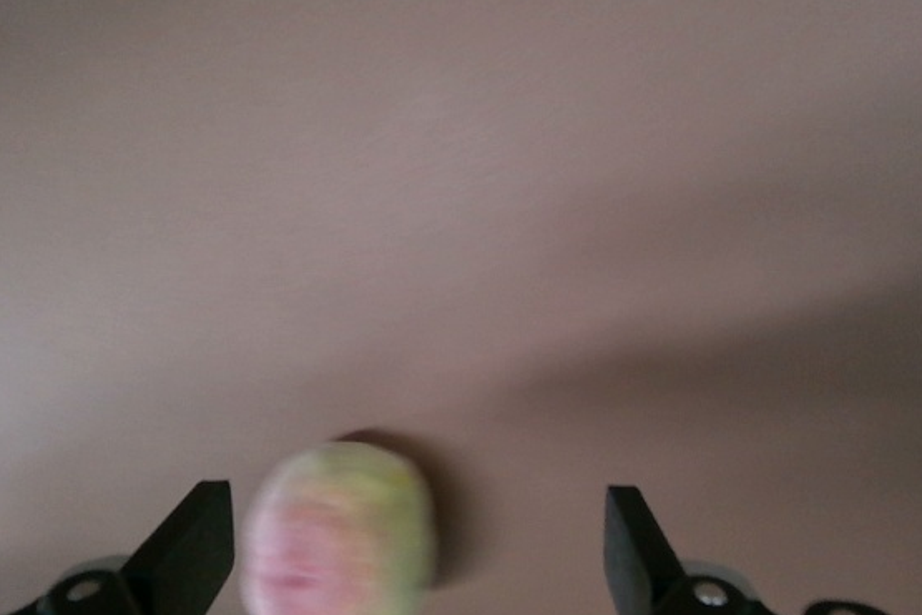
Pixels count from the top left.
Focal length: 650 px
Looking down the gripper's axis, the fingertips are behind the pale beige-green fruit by 0.058 m.
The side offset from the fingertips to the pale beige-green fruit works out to 0.034 m to the left.
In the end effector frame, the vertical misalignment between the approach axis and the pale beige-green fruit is 0.050 m down.
